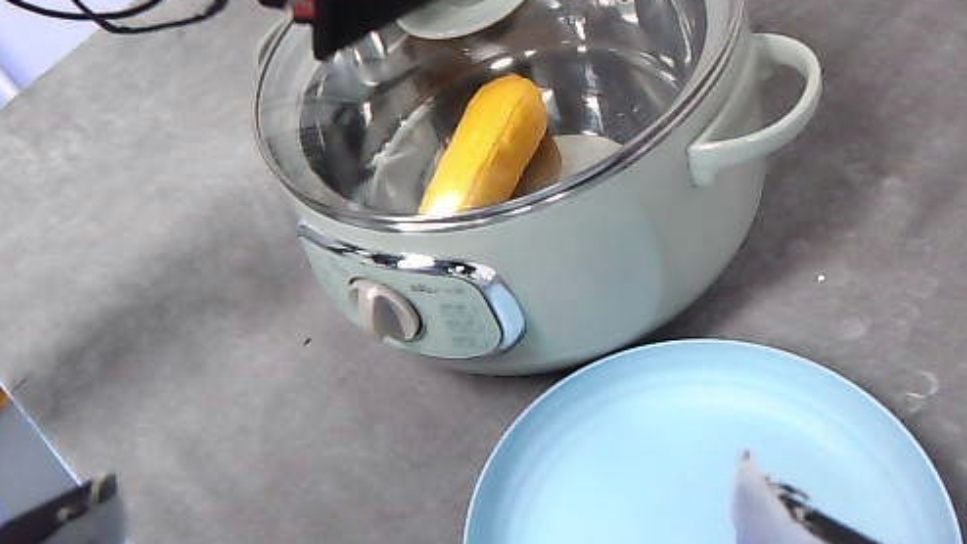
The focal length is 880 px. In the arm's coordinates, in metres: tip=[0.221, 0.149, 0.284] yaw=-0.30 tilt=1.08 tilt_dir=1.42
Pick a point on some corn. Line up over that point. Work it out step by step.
Corn: at (480, 147)
Going straight down, the gripper lands: below the picture
Gap right in the picture ≈ -0.023 m
Gap up in the picture ≈ 0.306 m
Picture right, in the arm's axes = (cos(yaw), sin(yaw)) = (cos(-0.30), sin(-0.30)) = (0.955, -0.296)
Picture up, in the arm's axes = (-sin(yaw), cos(yaw)) = (0.296, 0.955)
Move = gap right × picture right + gap up × picture up = -0.023 × (0.955, -0.296) + 0.306 × (0.296, 0.955) = (0.069, 0.299) m
New position = tip + move = (0.221, 0.149) + (0.069, 0.299) = (0.290, 0.448) m
Distance to move = √(0.069² + 0.299²) = 0.307 m
Lined up before moving (within 0.02 m)? 0.307 ≥ 0.02, so no
